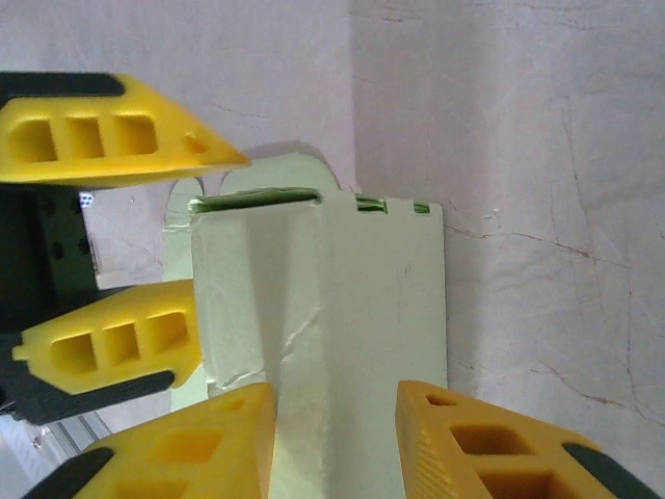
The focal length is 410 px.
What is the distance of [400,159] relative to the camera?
18.2cm

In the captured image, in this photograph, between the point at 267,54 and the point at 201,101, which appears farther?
the point at 201,101

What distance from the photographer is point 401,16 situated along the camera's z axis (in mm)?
178

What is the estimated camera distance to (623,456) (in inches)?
5.76

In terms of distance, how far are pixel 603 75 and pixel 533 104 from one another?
0.02 m

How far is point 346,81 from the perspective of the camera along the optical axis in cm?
19.3

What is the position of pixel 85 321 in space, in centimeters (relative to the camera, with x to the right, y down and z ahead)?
(-6.4, 1.9, 10.7)

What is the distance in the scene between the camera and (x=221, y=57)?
232mm

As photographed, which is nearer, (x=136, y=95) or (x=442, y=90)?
(x=136, y=95)

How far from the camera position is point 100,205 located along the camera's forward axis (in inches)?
11.88

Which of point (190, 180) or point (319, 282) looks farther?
point (190, 180)

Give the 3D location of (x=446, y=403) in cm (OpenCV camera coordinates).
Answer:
(2.3, 2.9, 7.8)

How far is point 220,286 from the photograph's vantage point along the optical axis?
100 mm

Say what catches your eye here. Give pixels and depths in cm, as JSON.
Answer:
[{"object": "paper box", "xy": [343, 301], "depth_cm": 9.5}]

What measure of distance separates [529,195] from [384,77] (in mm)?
82

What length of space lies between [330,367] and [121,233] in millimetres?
253

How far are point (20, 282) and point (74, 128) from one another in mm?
59

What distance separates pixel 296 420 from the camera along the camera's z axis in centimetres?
9.2
